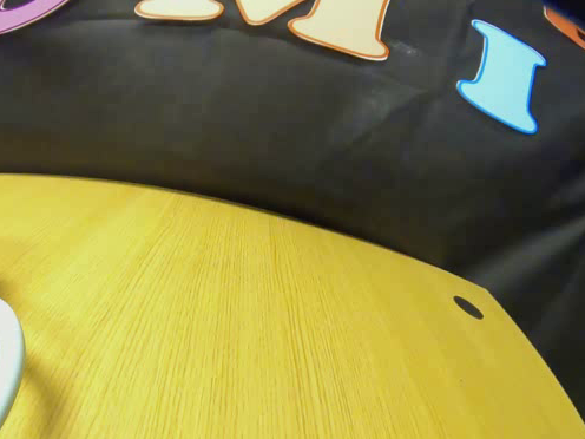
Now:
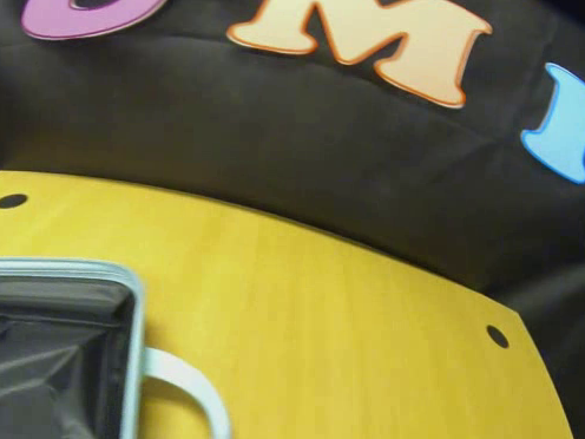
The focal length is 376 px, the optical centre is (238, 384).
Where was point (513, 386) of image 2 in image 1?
[495, 356]
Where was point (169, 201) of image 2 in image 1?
[74, 185]
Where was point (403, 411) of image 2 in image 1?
[358, 385]
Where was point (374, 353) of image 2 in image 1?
[309, 317]
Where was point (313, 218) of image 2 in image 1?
[235, 193]
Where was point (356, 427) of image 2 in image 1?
[283, 406]
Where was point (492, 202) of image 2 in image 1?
[439, 159]
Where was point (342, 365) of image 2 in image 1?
[261, 328]
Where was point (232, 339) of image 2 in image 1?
[104, 299]
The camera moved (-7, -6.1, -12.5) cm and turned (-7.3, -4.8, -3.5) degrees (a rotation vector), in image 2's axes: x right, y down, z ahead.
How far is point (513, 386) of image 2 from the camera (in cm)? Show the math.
Same point in image 1: (495, 356)
Lens distortion: too large to triangulate
Estimated depth: about 48.9 cm
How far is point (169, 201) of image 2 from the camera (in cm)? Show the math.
Same point in image 1: (74, 185)
Lens distortion: too large to triangulate
Estimated depth: about 54.5 cm
